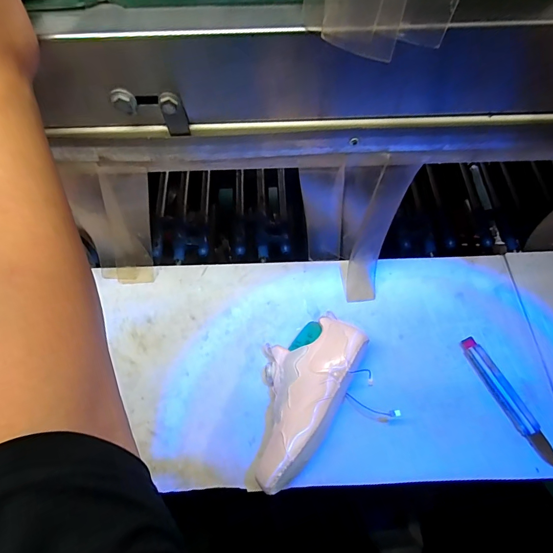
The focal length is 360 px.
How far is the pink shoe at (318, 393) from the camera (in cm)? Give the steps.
Edge pixels: (333, 316), (260, 488)
Real span parallel to the image plane ≈ 22.2 cm
Span in pixels = sqrt((333 - 260)^2 + (488 - 316)^2) = 187 px
Distance from the camera = focal length * real span / span in pixels = 360 * 22.2 / 187 = 42.7 cm
